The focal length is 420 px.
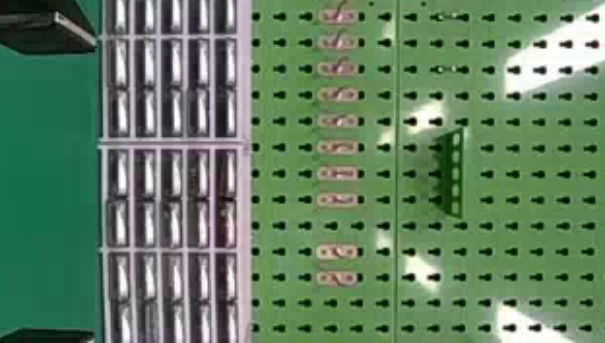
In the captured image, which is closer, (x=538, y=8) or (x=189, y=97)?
(x=189, y=97)

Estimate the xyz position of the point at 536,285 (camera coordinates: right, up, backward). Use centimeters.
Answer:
(45.0, -22.1, -80.4)

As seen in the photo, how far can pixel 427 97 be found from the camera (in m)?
0.813

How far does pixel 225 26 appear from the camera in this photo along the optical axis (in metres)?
0.654

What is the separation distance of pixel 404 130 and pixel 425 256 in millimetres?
245

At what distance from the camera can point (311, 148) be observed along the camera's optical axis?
81.2 cm

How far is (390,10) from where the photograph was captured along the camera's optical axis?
2.677 ft

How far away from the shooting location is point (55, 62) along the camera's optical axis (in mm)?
546

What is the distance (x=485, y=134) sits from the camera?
2.668ft

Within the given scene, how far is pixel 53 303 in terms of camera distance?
0.527 meters

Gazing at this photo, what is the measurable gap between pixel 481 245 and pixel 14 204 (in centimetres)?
76.1

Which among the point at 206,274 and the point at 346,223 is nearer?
the point at 206,274

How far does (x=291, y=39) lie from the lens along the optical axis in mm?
811

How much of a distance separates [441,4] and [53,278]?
0.800m

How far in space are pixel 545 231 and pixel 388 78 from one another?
421 mm

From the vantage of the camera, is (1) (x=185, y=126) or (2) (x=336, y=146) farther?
(2) (x=336, y=146)

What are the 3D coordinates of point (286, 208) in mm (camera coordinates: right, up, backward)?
(-32, -71, -801)

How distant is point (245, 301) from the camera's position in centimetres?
70.3

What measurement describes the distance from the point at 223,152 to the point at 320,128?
0.228m

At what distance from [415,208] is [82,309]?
59.3 centimetres

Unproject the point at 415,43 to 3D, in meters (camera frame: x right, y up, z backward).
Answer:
(0.217, 0.245, -0.819)
